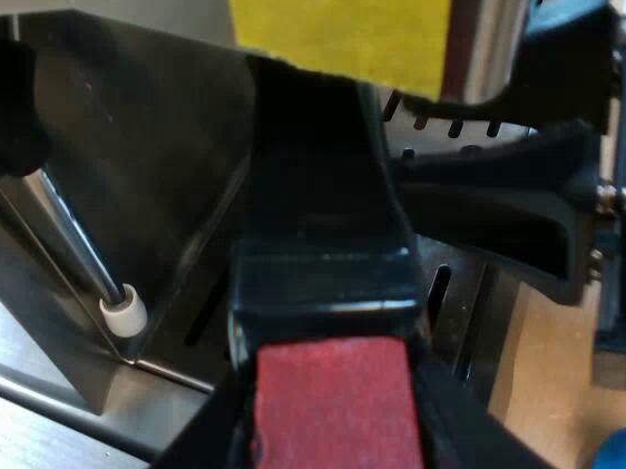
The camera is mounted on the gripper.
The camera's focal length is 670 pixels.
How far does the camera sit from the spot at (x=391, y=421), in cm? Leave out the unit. 7.9
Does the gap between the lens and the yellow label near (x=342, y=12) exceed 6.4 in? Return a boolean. false
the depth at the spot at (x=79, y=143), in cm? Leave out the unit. 18.7
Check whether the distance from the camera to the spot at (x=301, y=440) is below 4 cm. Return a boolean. false
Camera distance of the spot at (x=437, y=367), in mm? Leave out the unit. 102
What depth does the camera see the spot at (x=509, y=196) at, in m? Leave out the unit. 0.186
